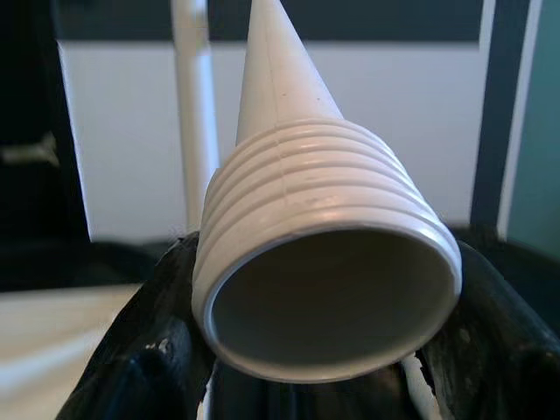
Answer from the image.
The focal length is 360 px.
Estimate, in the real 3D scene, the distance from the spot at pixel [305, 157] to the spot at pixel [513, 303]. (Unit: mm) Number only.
44
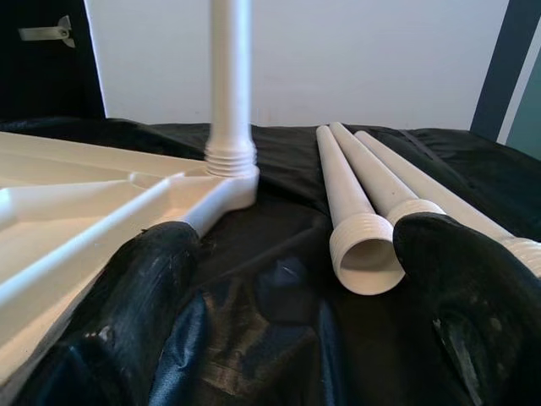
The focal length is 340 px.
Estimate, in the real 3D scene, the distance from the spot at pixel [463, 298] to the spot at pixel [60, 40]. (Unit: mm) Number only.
897
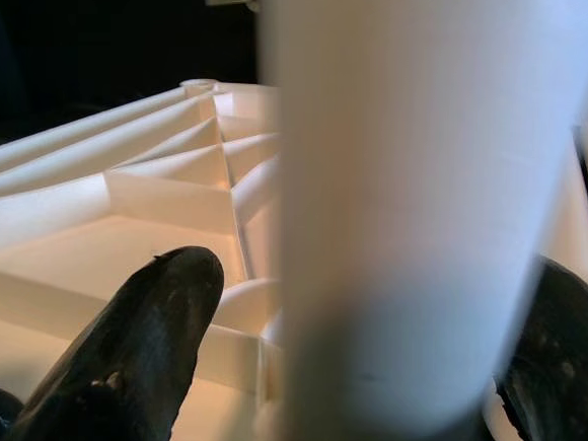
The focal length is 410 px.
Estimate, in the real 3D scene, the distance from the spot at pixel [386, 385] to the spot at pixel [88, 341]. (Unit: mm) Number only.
47
